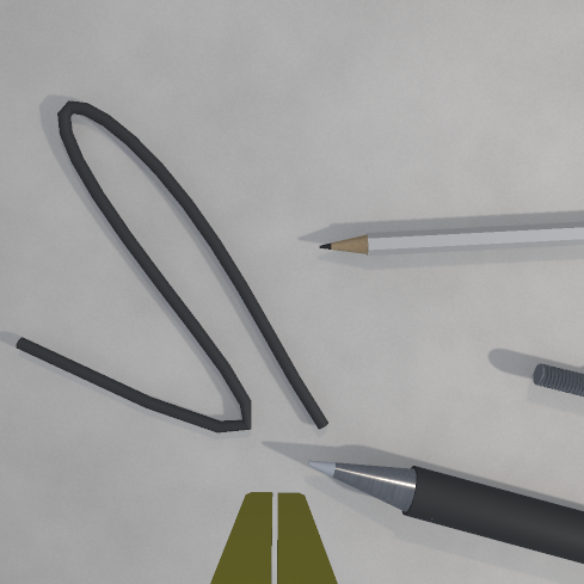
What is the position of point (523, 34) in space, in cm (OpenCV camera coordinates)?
(7.9, -8.7, 21.2)

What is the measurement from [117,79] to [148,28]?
0.81 inches

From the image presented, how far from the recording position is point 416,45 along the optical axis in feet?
0.700

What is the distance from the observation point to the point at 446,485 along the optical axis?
0.209m

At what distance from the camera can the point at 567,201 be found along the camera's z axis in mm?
216

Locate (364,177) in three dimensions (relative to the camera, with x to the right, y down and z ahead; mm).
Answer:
(25, -40, 216)

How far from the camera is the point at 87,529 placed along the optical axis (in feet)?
0.744

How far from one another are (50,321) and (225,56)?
0.113m

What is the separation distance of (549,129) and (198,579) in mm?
206

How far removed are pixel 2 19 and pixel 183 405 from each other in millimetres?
151

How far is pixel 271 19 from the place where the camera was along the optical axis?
21.3cm

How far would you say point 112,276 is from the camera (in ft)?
0.722

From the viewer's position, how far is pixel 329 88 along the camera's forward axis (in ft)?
0.704

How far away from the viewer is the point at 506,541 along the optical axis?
21.0 centimetres
